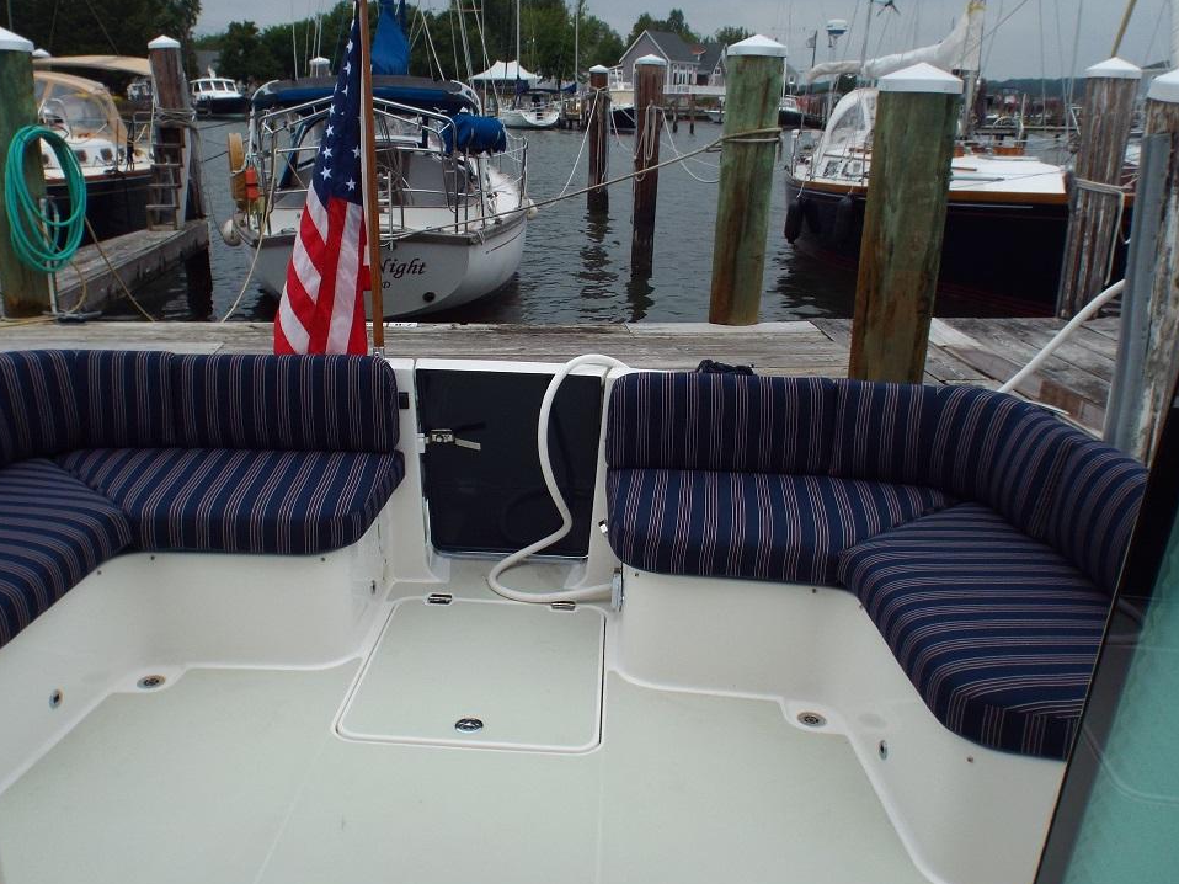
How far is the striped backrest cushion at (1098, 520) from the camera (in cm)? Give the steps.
Endpoints: (1066, 428), (1111, 592)
True size ≈ 38.5 cm
Size in the image = √((1111 − 1066)² + (592 − 428)²) = 170 px
Focal length ≈ 1030 px
Distance = focal length × true size ÷ size in the image = 1030 × 38.5 ÷ 170 = 233.3 cm
